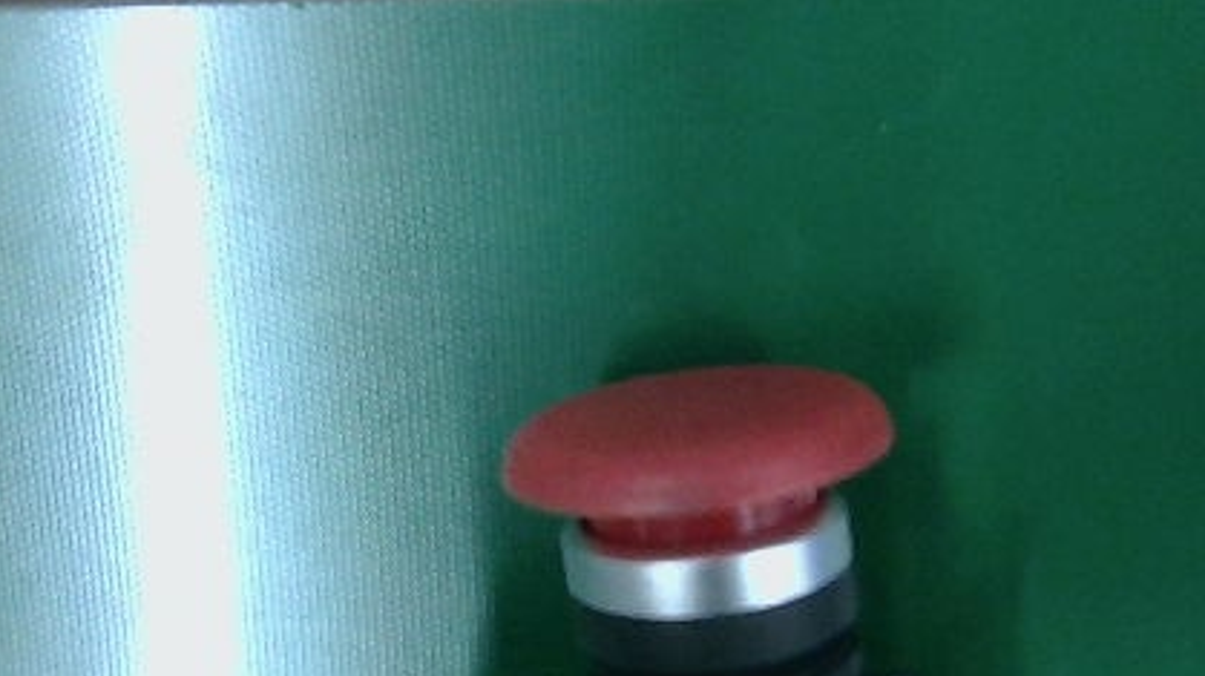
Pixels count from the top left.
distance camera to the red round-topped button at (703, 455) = 0.13 m.
